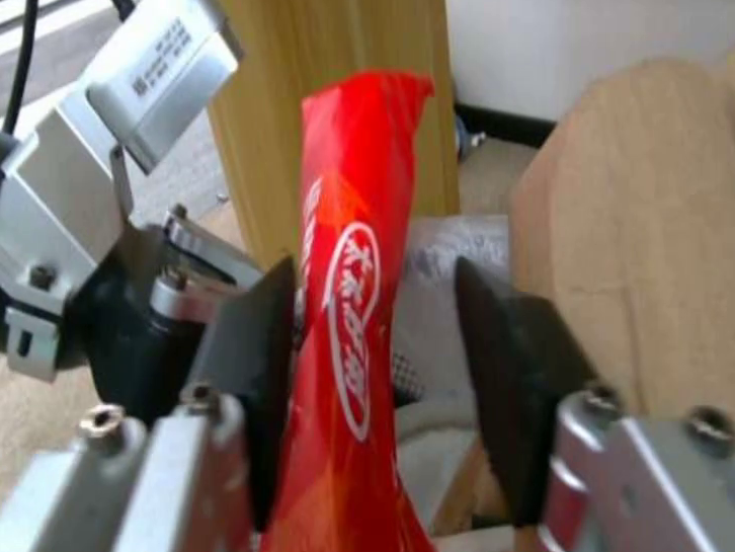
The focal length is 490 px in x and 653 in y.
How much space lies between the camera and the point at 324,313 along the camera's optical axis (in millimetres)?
115

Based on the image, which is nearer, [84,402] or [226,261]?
[226,261]

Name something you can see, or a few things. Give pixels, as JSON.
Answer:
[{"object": "cardboard", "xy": [662, 270]}]

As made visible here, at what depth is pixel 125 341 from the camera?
127 mm

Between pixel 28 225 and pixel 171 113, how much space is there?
0.043 metres

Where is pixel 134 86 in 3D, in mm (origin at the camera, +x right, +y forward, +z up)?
(-64, 133, 39)

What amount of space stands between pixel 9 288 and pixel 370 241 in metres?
0.092

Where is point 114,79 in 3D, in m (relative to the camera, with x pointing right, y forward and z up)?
(-0.069, 0.131, 0.040)

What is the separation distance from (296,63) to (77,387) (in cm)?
63.9

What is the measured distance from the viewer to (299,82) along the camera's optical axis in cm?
64.1

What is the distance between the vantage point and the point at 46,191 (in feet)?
0.403

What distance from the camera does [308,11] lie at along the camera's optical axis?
627 millimetres

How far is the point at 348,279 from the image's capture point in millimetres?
120

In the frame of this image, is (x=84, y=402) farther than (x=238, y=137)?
Yes

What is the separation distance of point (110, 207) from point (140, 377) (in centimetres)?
3.8

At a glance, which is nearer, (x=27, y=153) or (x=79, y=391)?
(x=27, y=153)

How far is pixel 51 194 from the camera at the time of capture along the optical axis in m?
0.124

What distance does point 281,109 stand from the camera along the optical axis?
0.633 metres
